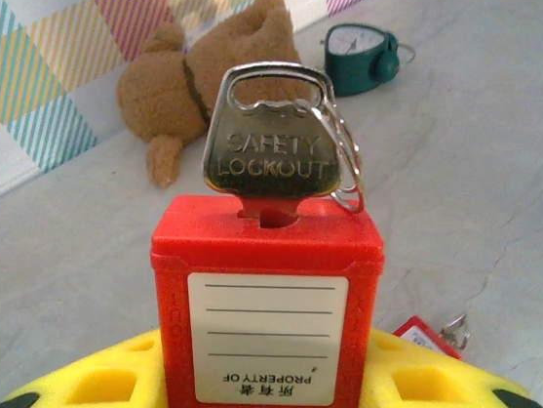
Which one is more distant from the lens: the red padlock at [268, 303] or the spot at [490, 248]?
The spot at [490, 248]
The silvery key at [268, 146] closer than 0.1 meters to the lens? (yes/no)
Yes
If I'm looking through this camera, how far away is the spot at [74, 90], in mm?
496 millimeters
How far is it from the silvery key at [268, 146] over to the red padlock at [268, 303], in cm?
2.6 centimeters
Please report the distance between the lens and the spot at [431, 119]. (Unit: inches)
16.8 inches
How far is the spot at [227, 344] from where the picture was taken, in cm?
6.7 centimeters
